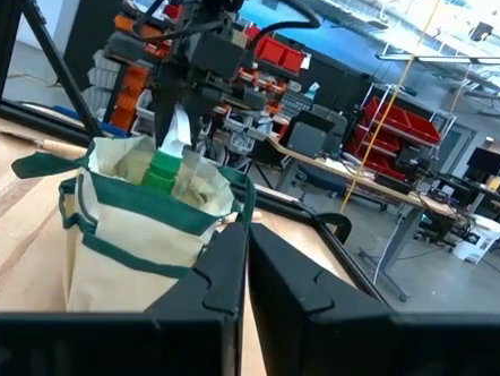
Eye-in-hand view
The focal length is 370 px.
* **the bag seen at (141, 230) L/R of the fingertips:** left
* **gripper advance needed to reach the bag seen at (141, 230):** 0.13m
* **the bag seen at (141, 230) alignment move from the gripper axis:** left: 0.06m / down: 0.07m
